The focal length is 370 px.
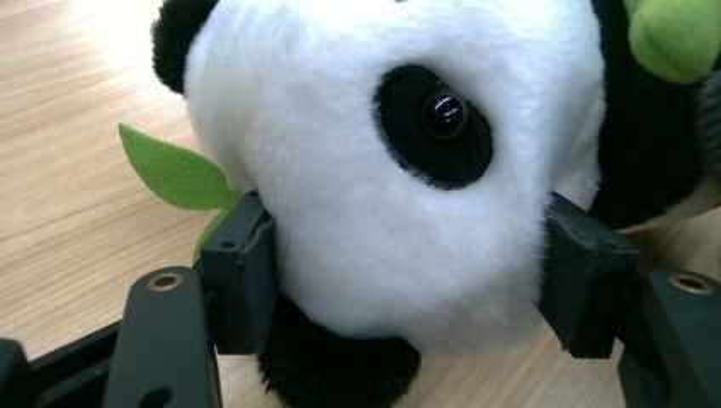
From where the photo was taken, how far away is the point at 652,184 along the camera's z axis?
99 millimetres

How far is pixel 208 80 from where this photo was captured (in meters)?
0.092

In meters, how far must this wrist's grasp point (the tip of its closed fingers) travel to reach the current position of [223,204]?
0.062

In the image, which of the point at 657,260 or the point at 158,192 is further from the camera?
the point at 657,260

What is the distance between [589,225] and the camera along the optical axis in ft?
0.234

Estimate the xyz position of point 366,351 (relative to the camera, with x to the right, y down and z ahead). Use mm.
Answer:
(1, 37, 92)

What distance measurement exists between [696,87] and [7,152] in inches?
9.11

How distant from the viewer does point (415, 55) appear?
7.9 centimetres

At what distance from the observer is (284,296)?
0.090m

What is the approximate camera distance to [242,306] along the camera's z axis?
0.229ft

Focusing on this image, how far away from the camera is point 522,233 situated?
7.5cm

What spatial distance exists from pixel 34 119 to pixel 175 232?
87 millimetres

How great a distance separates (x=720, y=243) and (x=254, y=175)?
0.782ft

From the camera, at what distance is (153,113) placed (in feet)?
0.572

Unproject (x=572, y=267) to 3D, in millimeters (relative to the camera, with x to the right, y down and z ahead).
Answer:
(40, 12, 69)

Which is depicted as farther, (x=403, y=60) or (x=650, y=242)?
(x=650, y=242)

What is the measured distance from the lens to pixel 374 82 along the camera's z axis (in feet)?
0.263

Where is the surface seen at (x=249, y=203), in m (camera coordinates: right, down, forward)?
(-0.027, 0.000, 0.088)

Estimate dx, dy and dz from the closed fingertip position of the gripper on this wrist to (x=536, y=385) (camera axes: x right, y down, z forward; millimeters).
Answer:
(57, 67, 27)

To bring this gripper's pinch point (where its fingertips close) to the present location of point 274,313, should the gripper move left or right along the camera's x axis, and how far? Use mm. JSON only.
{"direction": "left", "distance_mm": 30}

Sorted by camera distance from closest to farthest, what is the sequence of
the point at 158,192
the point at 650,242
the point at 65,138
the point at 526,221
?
the point at 526,221
the point at 158,192
the point at 65,138
the point at 650,242

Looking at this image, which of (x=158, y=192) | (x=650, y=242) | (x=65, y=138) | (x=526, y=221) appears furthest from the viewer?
(x=650, y=242)

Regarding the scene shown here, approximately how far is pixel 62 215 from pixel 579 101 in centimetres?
17.8

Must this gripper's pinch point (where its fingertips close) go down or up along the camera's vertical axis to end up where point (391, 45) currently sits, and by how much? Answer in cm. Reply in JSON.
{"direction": "up", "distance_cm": 3.6}

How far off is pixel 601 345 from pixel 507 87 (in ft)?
0.180

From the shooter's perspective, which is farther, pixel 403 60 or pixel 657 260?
pixel 657 260

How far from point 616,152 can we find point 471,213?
0.050m
